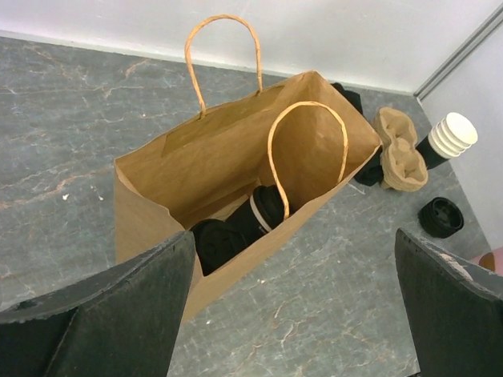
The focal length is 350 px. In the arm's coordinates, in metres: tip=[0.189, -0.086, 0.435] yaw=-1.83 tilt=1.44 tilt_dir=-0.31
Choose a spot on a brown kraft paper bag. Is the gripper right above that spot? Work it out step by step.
Brown kraft paper bag: pixel (187, 178)
Going straight down, the gripper lands at: (174, 353)
Error right in the picture ≈ -0.038 m (measured parallel to the ground, though from here the point appears right of the landing spot)
Error up in the picture ≈ 0.166 m
Picture right, in the arm's axes = (cos(yaw), sin(yaw)) = (cos(-1.83), sin(-1.83)) = (-0.256, -0.967)
Picture up, in the arm's axes = (-sin(yaw), cos(yaw)) = (0.967, -0.256)
Move = error right × picture right + error up × picture up = -0.038 × (-0.256, -0.967) + 0.166 × (0.967, -0.256) = (0.170, -0.006) m
Goal = tip + move = (0.189, -0.086) + (0.170, -0.006) = (0.359, -0.092) m
Distance to move = √(0.170² + (-0.006)²) = 0.170 m
Lined up (within 0.02 m)? 0.170 ≥ 0.02, so no
